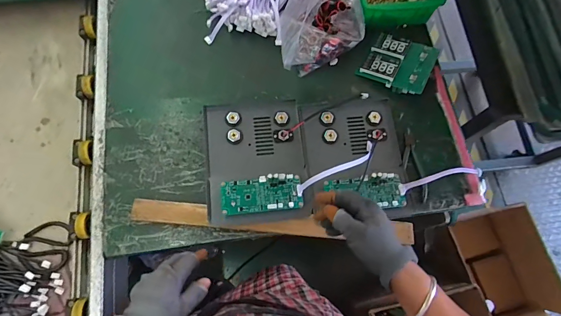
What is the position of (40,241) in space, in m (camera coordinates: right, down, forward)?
(-0.474, 0.165, 0.649)

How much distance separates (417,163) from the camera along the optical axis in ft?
2.015

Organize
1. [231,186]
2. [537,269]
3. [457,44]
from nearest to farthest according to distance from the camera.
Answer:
1. [231,186]
2. [537,269]
3. [457,44]

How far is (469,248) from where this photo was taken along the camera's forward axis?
124.3cm

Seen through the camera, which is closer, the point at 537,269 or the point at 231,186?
the point at 231,186

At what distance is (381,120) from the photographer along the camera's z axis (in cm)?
63.8

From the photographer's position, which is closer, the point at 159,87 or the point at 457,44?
the point at 159,87

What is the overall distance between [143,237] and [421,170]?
0.514 metres

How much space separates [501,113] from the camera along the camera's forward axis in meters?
0.718

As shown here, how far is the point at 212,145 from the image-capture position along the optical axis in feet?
2.010

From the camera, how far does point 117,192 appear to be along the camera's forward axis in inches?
23.53

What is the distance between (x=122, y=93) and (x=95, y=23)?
0.185 metres

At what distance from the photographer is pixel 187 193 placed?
0.607m

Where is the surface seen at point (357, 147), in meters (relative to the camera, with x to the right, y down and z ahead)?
(0.147, -0.020, 0.627)

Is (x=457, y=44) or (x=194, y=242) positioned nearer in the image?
(x=194, y=242)

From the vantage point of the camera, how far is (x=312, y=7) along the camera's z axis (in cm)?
57.5

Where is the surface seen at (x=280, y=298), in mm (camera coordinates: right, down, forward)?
(0, 204, 475)

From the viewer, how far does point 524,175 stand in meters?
1.395

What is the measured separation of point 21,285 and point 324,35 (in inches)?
28.46

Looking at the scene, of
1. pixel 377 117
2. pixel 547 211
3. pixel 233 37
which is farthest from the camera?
pixel 547 211

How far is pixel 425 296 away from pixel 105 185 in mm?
548

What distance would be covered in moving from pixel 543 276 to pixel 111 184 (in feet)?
4.014

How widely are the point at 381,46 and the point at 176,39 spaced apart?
43.8 centimetres
